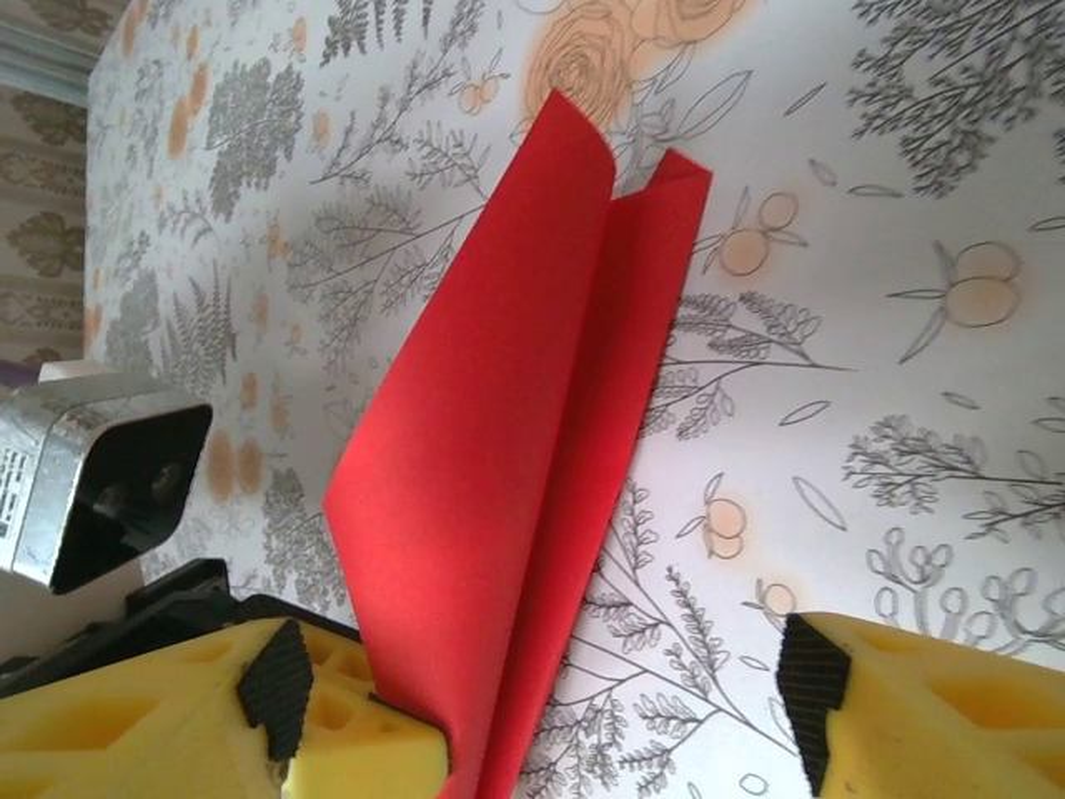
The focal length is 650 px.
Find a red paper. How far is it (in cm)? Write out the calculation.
Location: (471, 498)
Edges: (398, 706), (598, 135)
Size in the image = √((598 − 398)² + (706 − 135)²) = 605 px
True size ≈ 14.1 cm
Distance = focal length × true size ÷ size in the image = 650 × 14.1 ÷ 605 = 15.1 cm
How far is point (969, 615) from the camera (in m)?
0.114
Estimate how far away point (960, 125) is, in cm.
11.7
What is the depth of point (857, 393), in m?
0.128
